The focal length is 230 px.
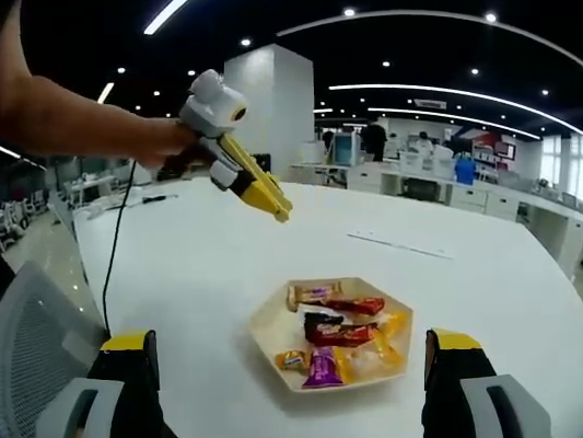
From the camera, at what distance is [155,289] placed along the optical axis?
364 mm

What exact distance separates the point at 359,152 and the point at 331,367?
2.68m

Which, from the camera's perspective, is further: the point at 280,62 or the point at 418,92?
the point at 418,92

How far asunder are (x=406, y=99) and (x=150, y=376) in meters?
6.57

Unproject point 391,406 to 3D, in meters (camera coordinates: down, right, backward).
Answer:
(0.189, 0.102, -0.160)

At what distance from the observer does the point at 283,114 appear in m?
2.96

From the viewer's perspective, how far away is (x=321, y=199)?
3.350 ft

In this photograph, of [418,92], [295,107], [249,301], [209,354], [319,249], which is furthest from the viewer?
[418,92]

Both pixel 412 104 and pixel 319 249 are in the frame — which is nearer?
pixel 319 249

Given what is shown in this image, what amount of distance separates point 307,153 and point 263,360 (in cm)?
278.4

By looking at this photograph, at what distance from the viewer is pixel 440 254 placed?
48.3 centimetres

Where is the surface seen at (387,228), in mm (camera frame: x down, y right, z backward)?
(26, 293, -662)

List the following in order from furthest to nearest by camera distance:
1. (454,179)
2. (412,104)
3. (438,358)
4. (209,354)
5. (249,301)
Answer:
(412,104), (454,179), (249,301), (209,354), (438,358)

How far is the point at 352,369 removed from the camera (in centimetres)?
19.8

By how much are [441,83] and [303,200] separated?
4.97m

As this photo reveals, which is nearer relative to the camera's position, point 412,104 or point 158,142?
point 158,142

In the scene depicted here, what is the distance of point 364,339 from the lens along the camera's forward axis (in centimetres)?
23.8

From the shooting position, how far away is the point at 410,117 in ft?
17.87

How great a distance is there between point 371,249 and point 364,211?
0.33 metres

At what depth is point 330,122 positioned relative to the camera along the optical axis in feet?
19.55

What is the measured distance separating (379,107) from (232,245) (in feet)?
20.33

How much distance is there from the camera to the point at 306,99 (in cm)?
327.8

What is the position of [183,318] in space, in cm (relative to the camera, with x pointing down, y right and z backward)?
(14.8, -16.5, -29.9)
